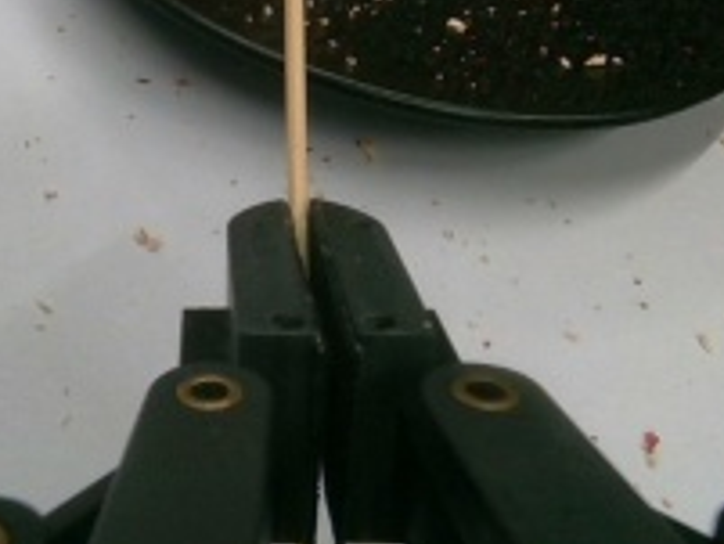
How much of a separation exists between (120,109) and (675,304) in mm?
126

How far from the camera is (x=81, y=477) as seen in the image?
0.395ft

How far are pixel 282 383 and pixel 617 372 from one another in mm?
103

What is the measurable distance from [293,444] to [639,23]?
0.574 feet

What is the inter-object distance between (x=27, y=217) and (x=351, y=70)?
0.238 ft

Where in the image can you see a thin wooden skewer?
[289,27]

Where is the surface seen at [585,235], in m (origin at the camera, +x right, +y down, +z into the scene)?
(0.048, -0.008, 0.184)

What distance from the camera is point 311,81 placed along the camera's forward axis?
0.16 meters

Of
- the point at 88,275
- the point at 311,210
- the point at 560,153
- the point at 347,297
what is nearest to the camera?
the point at 347,297

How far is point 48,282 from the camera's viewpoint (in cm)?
13.7

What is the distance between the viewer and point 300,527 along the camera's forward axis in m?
0.08

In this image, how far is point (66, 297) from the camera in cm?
13.6

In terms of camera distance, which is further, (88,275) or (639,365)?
(639,365)

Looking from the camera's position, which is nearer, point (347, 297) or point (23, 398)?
point (347, 297)

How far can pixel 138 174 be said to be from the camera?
0.516 ft

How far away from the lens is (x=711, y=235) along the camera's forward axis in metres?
0.20

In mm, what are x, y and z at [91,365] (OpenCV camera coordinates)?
(-47, 16, 131)

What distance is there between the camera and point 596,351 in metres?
0.17
